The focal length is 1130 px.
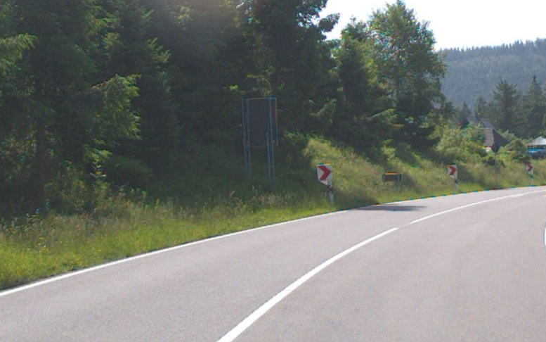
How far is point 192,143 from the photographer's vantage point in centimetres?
4264

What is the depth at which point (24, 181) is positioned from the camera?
31.0m

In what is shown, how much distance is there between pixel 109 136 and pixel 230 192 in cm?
729

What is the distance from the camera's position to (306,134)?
48376 mm

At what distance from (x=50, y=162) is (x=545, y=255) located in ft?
52.3

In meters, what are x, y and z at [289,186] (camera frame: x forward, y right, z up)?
(41.84, 0.60, -0.55)

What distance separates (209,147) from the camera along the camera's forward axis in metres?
41.3

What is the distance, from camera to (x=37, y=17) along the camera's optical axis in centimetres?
3026

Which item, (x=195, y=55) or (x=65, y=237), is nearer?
(x=65, y=237)

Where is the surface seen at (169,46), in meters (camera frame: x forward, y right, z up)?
(41.29, -3.67, 4.27)

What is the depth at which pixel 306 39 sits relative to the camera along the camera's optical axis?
153 ft

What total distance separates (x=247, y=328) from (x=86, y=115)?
19572 mm

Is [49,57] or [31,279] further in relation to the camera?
[49,57]

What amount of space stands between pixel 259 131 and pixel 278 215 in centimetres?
786

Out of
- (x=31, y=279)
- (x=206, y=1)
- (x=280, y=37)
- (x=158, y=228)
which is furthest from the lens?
(x=280, y=37)

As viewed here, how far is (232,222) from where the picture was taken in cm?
2892

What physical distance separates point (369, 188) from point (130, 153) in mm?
14598

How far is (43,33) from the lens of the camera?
101 feet

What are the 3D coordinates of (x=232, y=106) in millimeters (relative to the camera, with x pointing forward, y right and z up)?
(45300, -1565, 2422)

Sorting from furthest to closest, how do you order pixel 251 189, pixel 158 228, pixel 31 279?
pixel 251 189, pixel 158 228, pixel 31 279

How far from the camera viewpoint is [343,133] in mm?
61248

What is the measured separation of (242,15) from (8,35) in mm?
17868

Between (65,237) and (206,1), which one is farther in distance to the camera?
(206,1)
